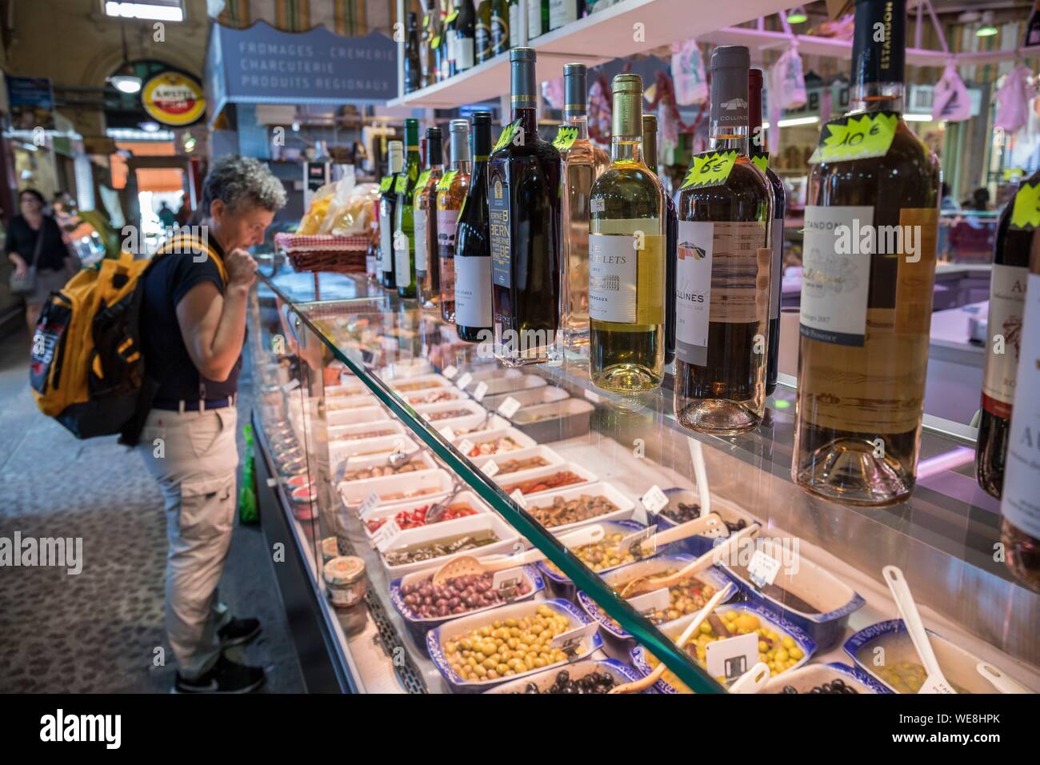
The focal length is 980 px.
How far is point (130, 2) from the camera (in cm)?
255.1
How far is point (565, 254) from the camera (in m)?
1.151
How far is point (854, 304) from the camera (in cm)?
77.1
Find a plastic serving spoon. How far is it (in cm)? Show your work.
Pixel: (512, 560)
Edge pixels: (433, 578), (603, 533)
Span in pixels = sqrt((603 - 433)^2 + (578 - 533)^2) = 176 px
True span: about 25.7 cm
Distance from the camera = focal length * true span / span in pixels = 980 * 25.7 / 176 = 143.1 cm
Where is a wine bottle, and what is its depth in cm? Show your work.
Pixel: (722, 267)
Edge pixels: (718, 433), (731, 46)
Span in pixels = sqrt((731 - 718)^2 + (433 - 46)^2) = 387 px
True span: about 35.5 cm
Distance from the camera = focal length * true span / span in pixels = 980 * 35.5 / 387 = 89.9 cm
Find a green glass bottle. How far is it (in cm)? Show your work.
Pixel: (406, 214)
Edge pixels: (402, 296), (412, 118)
Span in pixels = sqrt((412 - 402)^2 + (296 - 118)^2) = 178 px
True span: about 30.8 cm
Distance from the camera = focal length * true span / span in pixels = 980 * 30.8 / 178 = 169.6 cm
